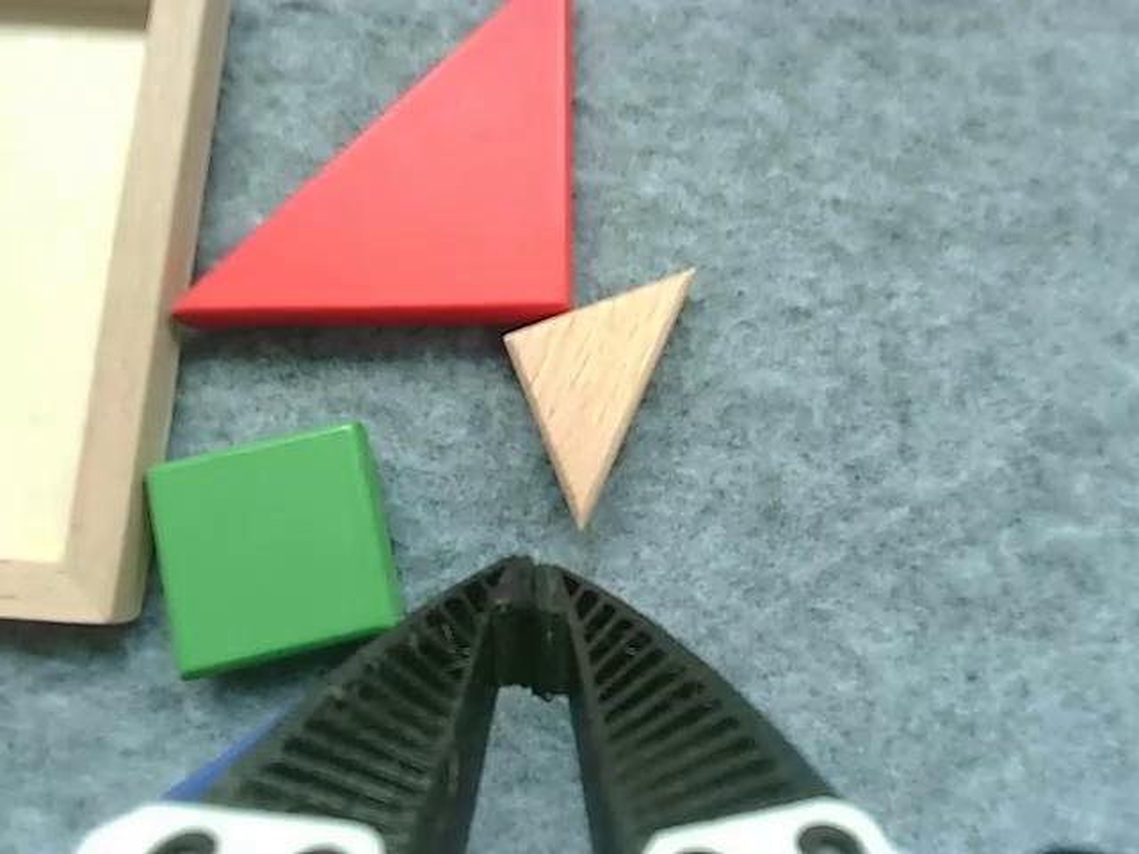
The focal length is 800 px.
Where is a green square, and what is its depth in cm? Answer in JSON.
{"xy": [269, 543], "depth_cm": 12.8}
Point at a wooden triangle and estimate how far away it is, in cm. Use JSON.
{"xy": [597, 374], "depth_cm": 13.1}
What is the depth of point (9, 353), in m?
0.140
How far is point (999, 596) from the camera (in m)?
0.136
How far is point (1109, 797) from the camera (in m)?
0.131
